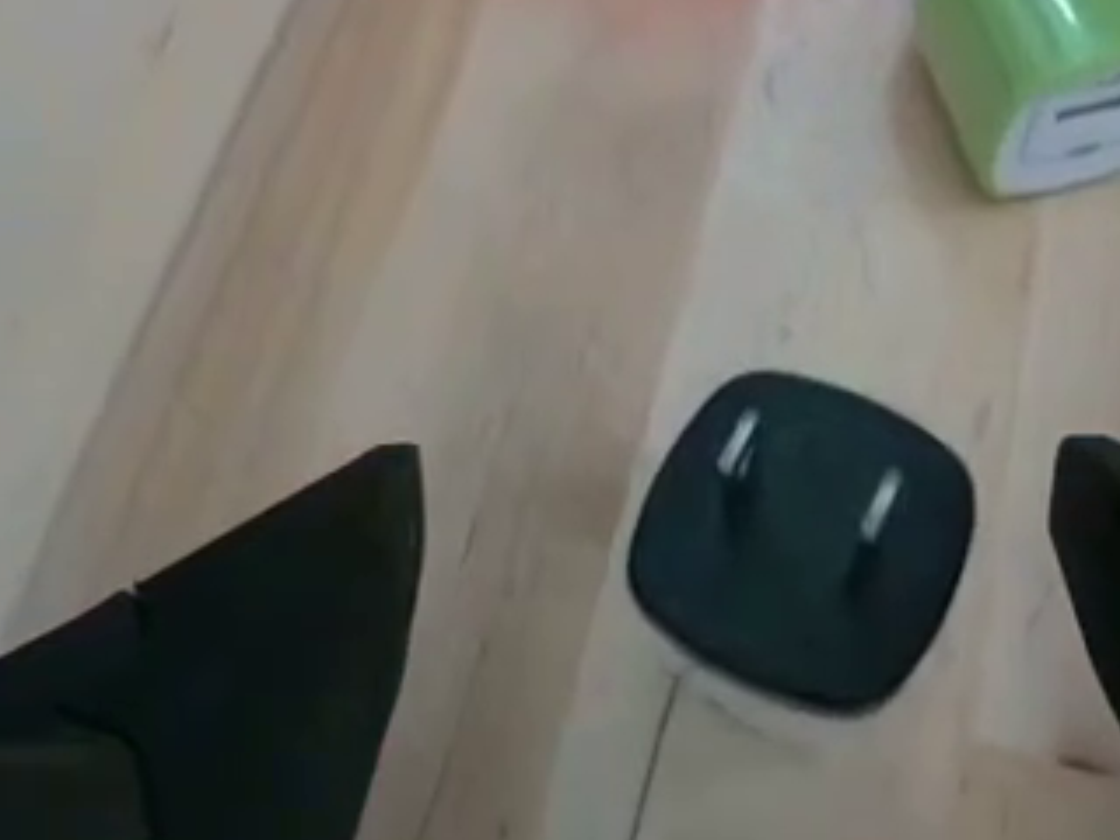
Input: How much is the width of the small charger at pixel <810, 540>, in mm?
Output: About 30 millimeters across.
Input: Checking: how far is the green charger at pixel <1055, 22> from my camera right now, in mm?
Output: Depth: 143 millimeters.
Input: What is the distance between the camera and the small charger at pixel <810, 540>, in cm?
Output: Maybe 10 centimeters.
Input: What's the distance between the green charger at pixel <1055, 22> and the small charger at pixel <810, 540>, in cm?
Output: Approximately 8 centimeters.
